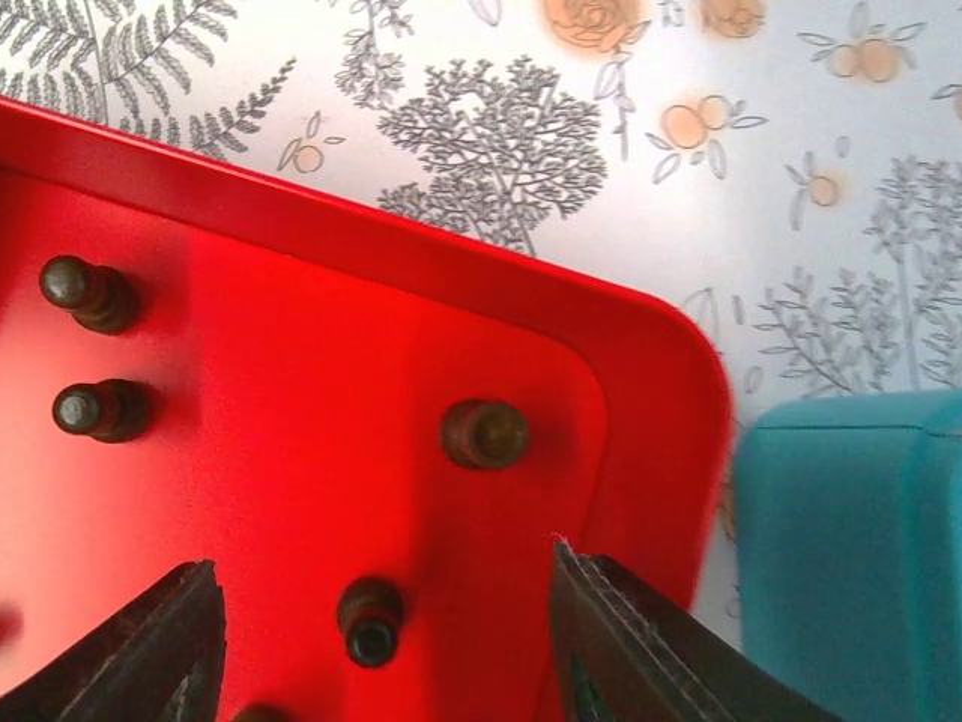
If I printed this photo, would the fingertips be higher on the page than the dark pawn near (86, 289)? no
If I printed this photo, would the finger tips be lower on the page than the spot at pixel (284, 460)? yes
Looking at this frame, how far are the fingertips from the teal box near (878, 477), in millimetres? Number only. 94
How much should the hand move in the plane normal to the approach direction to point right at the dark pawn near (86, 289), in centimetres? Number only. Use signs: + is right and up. [-6.8, 2.8]
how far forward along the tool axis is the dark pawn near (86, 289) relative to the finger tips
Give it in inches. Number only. 2.3
